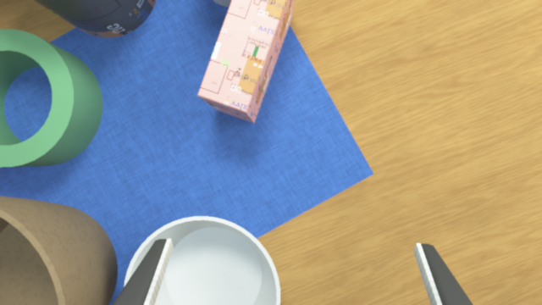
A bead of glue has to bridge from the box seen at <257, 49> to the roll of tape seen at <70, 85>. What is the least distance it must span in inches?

4.1 inches

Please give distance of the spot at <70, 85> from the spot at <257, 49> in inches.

6.0 inches

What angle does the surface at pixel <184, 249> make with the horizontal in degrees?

0 degrees

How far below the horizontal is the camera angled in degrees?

88 degrees

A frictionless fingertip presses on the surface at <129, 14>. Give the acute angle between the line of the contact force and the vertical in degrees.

89 degrees

